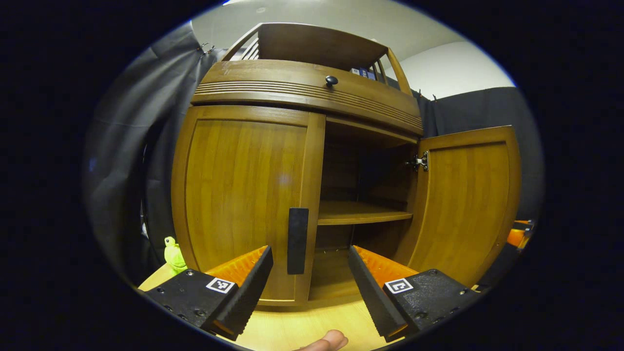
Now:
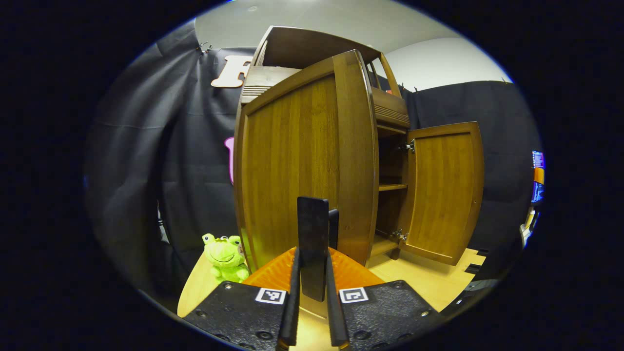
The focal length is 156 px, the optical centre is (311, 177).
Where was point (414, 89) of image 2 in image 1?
[433, 97]
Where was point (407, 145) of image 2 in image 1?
[418, 159]
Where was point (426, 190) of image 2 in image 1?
[436, 225]
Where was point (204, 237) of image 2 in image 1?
[166, 239]
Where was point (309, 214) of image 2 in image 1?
moved
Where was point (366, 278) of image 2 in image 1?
on the gripper
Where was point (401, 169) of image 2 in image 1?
[407, 193]
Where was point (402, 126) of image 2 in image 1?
[412, 133]
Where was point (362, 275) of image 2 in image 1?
on the gripper
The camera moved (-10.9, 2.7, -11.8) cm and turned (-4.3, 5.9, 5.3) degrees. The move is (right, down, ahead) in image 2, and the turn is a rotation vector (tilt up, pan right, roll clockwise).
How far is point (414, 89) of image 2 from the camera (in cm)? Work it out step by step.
Match in image 1: (433, 97)
Lens distortion: too large to triangulate
Depth ≈ 98.3 cm
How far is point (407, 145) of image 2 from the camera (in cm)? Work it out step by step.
Match in image 1: (418, 159)
Lens distortion: too large to triangulate
Depth ≈ 45.0 cm
